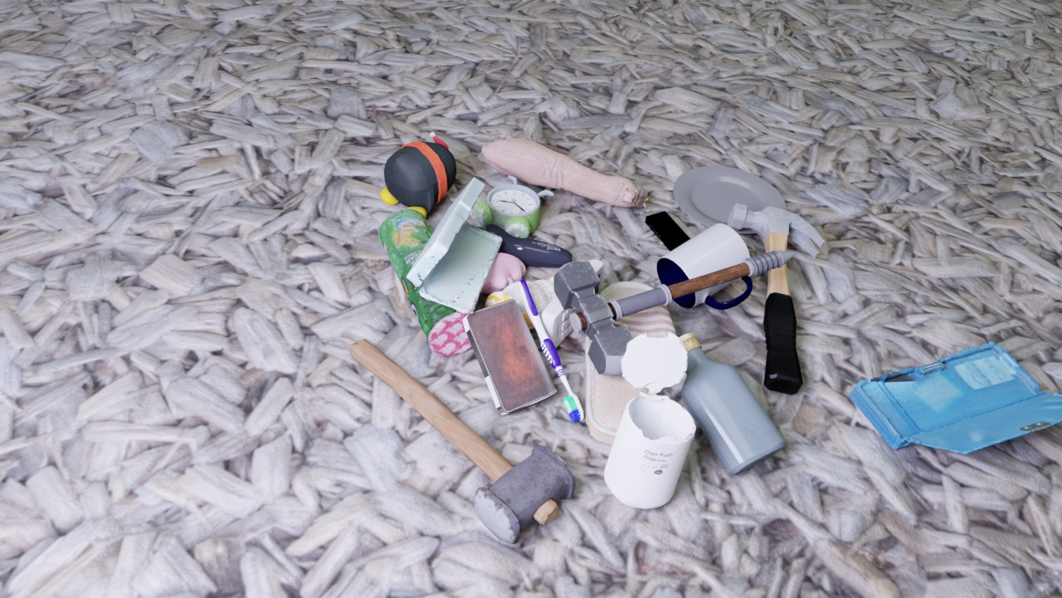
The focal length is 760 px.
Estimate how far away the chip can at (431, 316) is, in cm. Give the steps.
Edges: (396, 211), (455, 355)
True size across the line of sight ≈ 20.1 cm
Size in pixels = √((455 − 396)² + (355 − 211)²) = 156 px
Depth = focal length × true size / size in pixels = 760 × 20.1 / 156 = 97.9 cm
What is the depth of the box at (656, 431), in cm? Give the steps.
Edges: (669, 332), (641, 509)
True size across the line of sight ≈ 18.6 cm
Size in pixels = √((669 − 641)² + (509 − 332)²) = 179 px
Depth = focal length × true size / size in pixels = 760 × 18.6 / 179 = 79.0 cm
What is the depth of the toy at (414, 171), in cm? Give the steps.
Edges: (425, 142), (425, 216)
True size across the line of sight ≈ 11.1 cm
Size in pixels = 216 − 142 = 74 px
Depth = focal length × true size / size in pixels = 760 × 11.1 / 74 = 114.0 cm
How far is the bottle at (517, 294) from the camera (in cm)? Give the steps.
Edges: (486, 298), (554, 298)
True size across the line of sight ≈ 8.6 cm
Size in pixels = 554 − 486 = 68 px
Depth = focal length × true size / size in pixels = 760 × 8.6 / 68 = 96.1 cm
